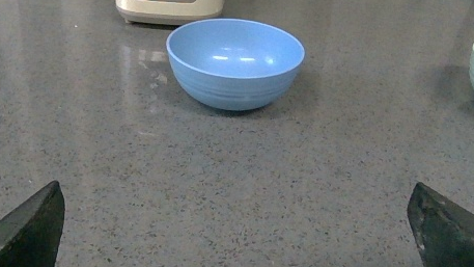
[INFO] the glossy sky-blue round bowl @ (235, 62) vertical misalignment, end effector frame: Down by 4.6 inches.
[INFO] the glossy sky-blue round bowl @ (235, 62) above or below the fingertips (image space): Above.
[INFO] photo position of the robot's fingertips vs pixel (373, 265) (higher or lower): Higher.
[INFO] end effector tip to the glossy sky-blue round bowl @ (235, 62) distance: 14.7 inches.
